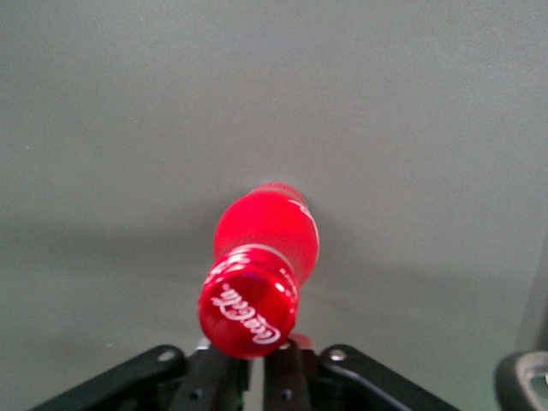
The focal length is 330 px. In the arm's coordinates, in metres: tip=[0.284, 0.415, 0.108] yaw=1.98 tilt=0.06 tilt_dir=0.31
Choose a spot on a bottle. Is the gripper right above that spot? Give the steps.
Bottle: at (241, 307)
Where the gripper would land: (267, 242)
Error right in the picture ≈ 0.002 m
Error up in the picture ≈ 0.040 m, after correcting for the viewing angle (in raw pixels, the point is below the landing spot)
Picture right, in the arm's axes = (cos(yaw), sin(yaw)) = (cos(1.98), sin(1.98)) = (-0.398, 0.917)
Picture up, in the arm's axes = (-sin(yaw), cos(yaw)) = (-0.917, -0.398)
Move = error right × picture right + error up × picture up = 0.002 × (-0.398, 0.917) + 0.040 × (-0.917, -0.398) = (-0.037, -0.014) m
Goal = tip + move = (0.284, 0.415) + (-0.037, -0.014) = (0.247, 0.401) m
Length of the move = √((-0.037)² + (-0.014)²) = 0.040 m
Lined up (within 0.02 m)? 0.040 ≥ 0.02, so no
